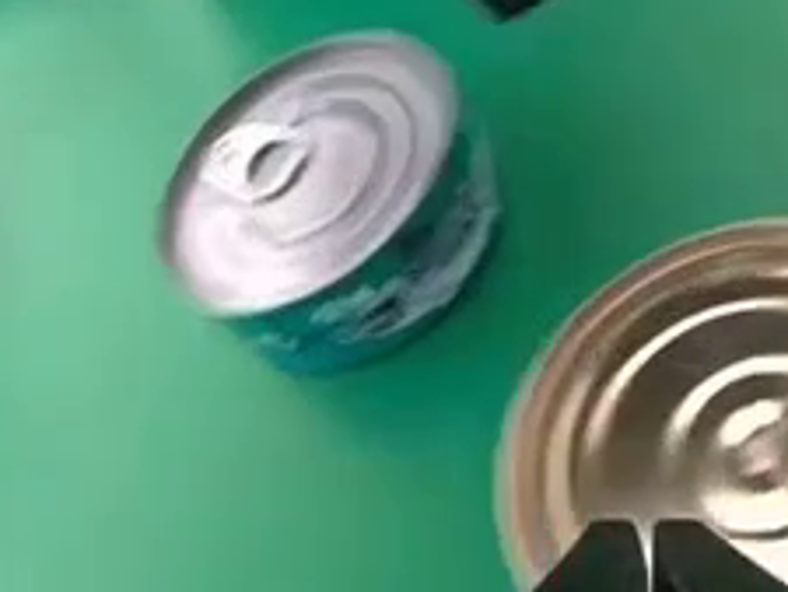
Hey, how wide's the can at pixel (334, 197)?
[a] 55 cm
[b] 15 cm
[c] 8 cm
[d] 29 cm
[c]
please estimate depth for the can at pixel (334, 197)
[a] 18 cm
[b] 27 cm
[b]
How much distance separates the camera from the tin at pixel (768, 394)?
[a] 19 cm
[b] 10 cm
[c] 35 cm
[d] 65 cm
[a]
